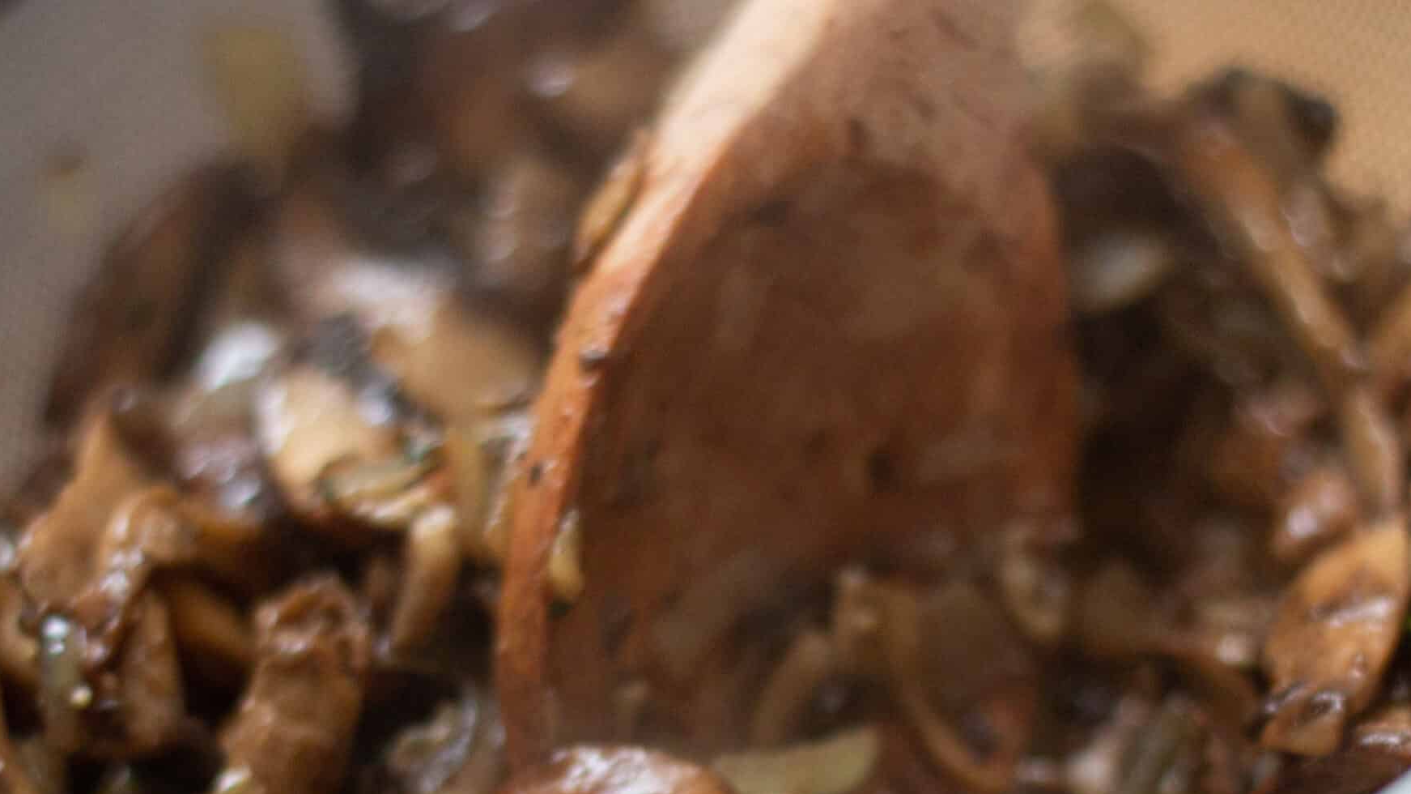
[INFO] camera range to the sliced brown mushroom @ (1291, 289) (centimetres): 21.2
